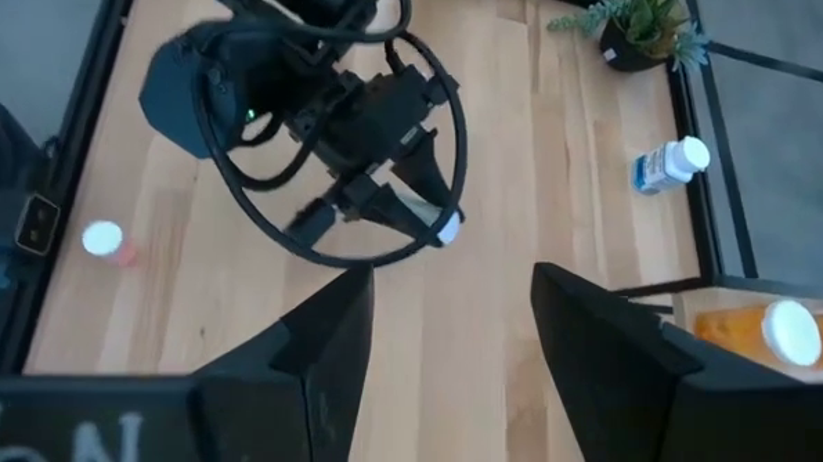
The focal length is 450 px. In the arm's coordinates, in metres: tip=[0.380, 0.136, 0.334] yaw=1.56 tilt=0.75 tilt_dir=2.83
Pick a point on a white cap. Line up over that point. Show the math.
White cap: at (789, 325)
Going straight down, the gripper lands at: (322, 352)
Error right in the picture ≈ 0.311 m
Error up in the picture ≈ 0.013 m
Picture right, in the arm's axes = (cos(yaw), sin(yaw)) = (cos(1.56), sin(1.56)) = (0.011, 1.000)
Picture up, in the arm's axes = (-sin(yaw), cos(yaw)) = (-1.000, 0.011)
Move = error right × picture right + error up × picture up = 0.311 × (0.011, 1.000) + 0.013 × (-1.000, 0.011) = (-0.010, 0.311) m
Target = tip + move = (0.380, 0.136) + (-0.010, 0.311) = (0.370, 0.447) m
Length of the move = √((-0.010)² + 0.311²) = 0.311 m
Lined up before moving (within 0.02 m)? 0.311 ≥ 0.02, so no
